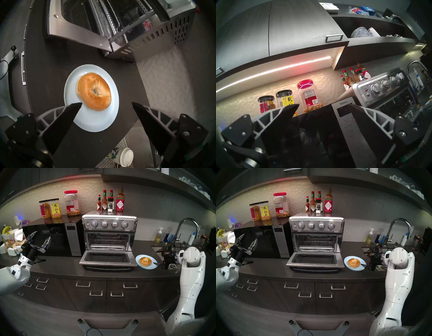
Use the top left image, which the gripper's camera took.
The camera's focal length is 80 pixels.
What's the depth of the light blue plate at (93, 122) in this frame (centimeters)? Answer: 20.9 cm
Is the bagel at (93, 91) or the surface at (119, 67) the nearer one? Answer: the bagel at (93, 91)
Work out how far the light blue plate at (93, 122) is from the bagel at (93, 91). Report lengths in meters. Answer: 0.084 m
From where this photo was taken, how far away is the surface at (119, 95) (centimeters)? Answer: 33.1 cm
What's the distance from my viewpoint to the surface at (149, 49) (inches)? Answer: 13.0 in
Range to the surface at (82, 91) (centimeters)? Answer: 18.4 cm
